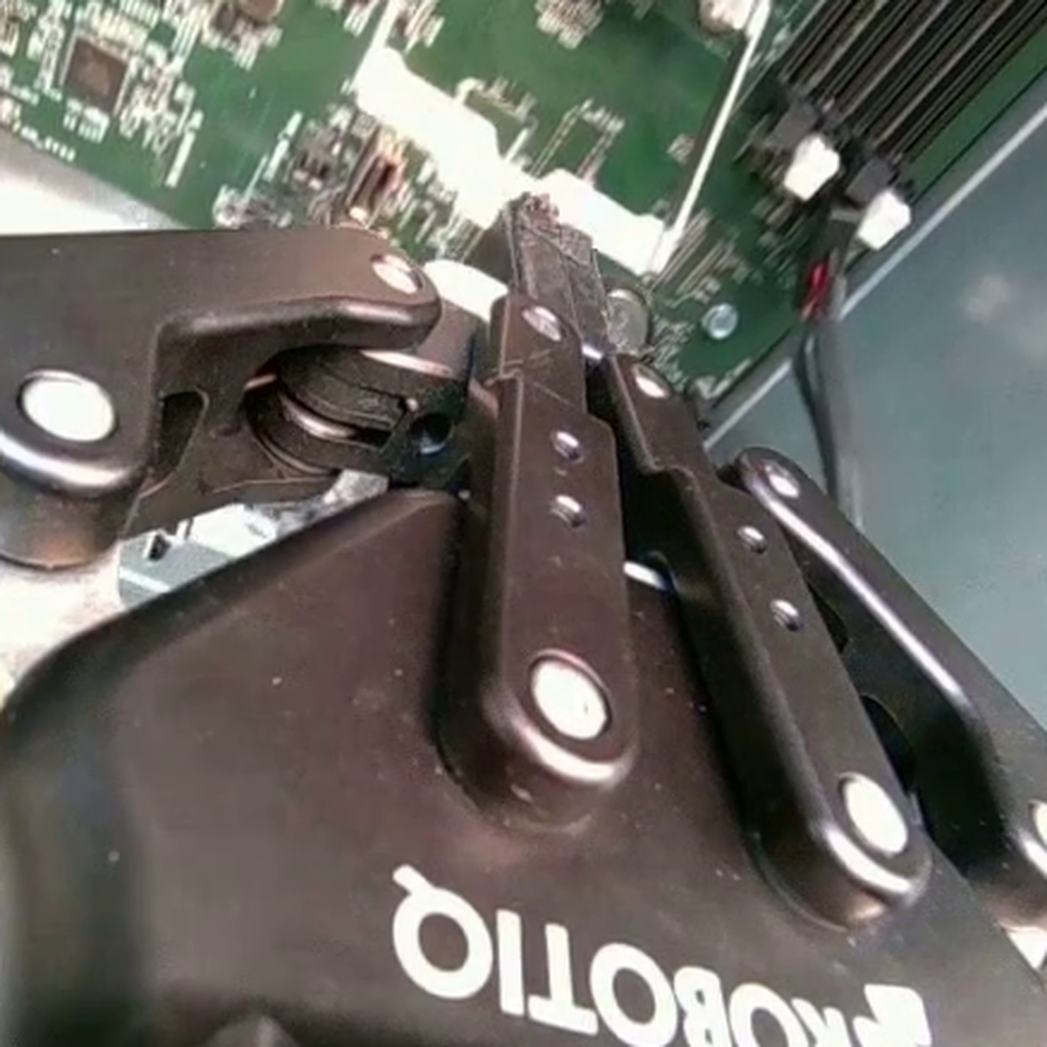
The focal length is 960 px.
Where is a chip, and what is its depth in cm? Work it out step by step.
Pixel: (94, 72)
Edge pixels: (69, 62), (122, 89)
Span in the image = √((122 − 69)² + (89 − 62)²) = 59 px
Physical span ≈ 1.1 cm
Distance = focal length × physical span ÷ span in the image = 960 × 1.1 ÷ 59 = 17.9 cm
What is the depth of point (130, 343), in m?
0.08
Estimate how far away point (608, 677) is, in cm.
6.6
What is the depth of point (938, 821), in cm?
8.8
